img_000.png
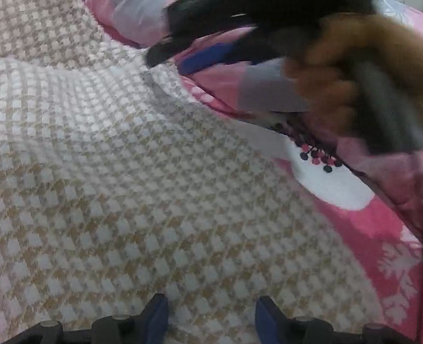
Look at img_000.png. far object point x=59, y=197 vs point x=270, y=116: point x=270, y=116
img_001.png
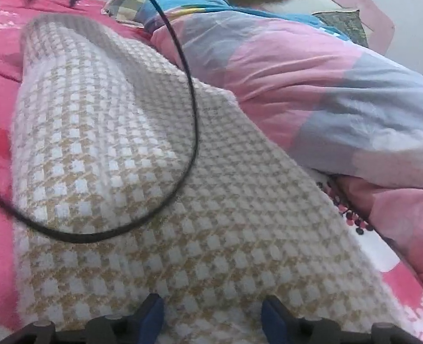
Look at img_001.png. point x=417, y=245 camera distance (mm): 304
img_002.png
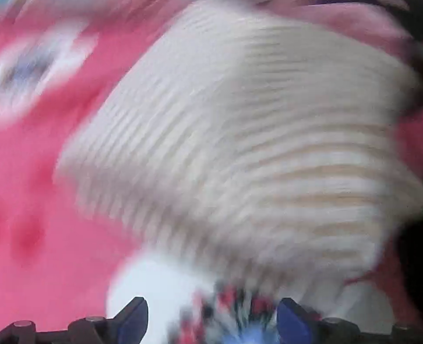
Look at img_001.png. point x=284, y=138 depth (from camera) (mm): 385
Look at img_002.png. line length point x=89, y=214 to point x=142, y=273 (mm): 77
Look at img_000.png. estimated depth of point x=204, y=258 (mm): 154
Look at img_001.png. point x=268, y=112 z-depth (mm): 399
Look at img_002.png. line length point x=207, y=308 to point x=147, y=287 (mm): 49
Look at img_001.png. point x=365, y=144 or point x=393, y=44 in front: point x=365, y=144
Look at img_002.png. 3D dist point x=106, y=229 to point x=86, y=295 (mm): 60
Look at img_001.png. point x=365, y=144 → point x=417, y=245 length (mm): 126
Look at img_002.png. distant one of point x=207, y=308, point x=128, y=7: point x=128, y=7
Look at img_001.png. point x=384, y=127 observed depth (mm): 325
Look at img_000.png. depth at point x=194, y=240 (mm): 159
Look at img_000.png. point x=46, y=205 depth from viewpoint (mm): 142
